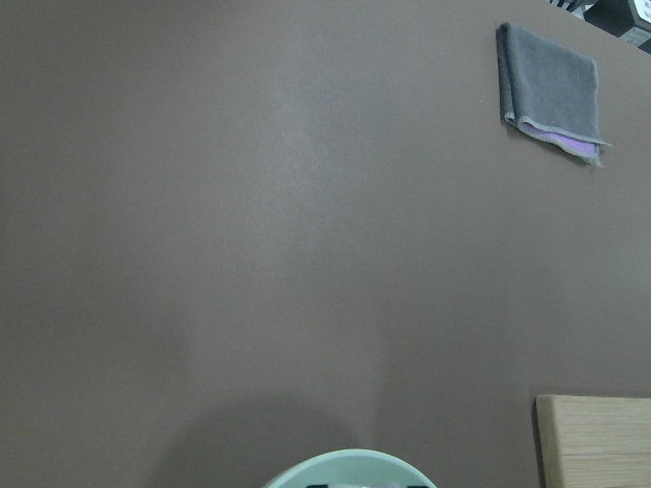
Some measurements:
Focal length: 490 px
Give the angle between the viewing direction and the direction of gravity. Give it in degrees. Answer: 31 deg.
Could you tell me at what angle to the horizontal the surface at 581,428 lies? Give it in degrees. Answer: 2 deg.
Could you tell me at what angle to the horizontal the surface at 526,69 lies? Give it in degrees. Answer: 3 deg.
